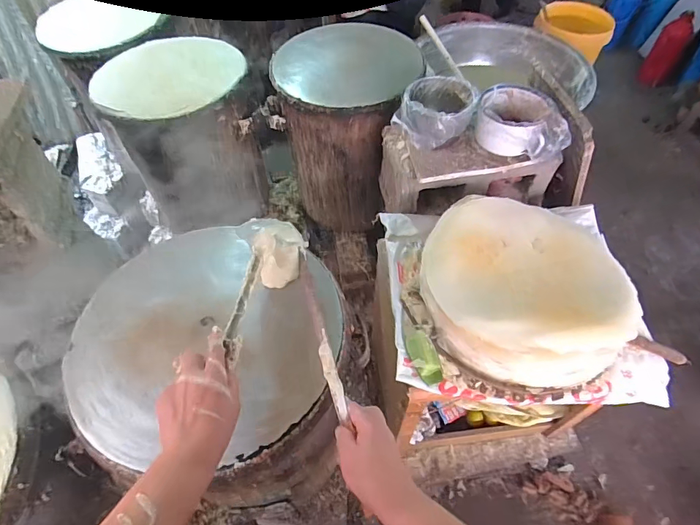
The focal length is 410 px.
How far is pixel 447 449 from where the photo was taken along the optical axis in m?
1.100

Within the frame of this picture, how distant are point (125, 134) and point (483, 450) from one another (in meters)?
1.266

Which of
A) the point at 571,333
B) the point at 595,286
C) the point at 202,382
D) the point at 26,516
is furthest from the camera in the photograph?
the point at 595,286

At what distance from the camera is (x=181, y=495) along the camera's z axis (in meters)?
0.353

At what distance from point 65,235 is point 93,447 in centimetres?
50.8

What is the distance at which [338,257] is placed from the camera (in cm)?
133.2

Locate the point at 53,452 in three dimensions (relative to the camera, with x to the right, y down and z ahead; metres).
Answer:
(-0.406, 0.260, 0.559)

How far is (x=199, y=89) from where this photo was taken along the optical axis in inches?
39.57

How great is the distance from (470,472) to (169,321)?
0.899 meters

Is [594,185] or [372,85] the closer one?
[372,85]

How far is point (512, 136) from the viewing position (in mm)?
840

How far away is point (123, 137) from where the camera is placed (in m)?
1.076

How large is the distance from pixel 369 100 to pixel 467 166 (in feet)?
0.916

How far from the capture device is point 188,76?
103.2cm

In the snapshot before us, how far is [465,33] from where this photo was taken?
4.852ft

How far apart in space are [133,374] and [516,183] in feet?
3.042

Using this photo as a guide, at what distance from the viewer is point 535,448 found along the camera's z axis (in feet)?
3.591

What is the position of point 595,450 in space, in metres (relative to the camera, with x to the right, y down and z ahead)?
(0.766, 0.587, 1.273)

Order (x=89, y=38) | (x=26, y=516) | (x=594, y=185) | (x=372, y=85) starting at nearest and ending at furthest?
(x=26, y=516), (x=372, y=85), (x=89, y=38), (x=594, y=185)

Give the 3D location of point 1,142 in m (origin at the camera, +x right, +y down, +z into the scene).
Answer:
(-0.566, -0.195, 0.662)

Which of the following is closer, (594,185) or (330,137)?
(330,137)

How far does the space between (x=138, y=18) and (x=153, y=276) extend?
1.525 meters
